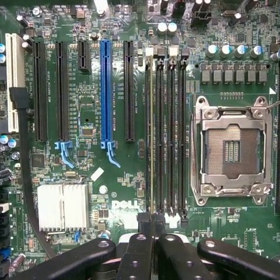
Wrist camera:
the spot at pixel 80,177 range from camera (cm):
21.3
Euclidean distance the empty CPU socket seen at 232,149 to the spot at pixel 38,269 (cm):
18.6
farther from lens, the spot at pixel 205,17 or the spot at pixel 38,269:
spot at pixel 205,17
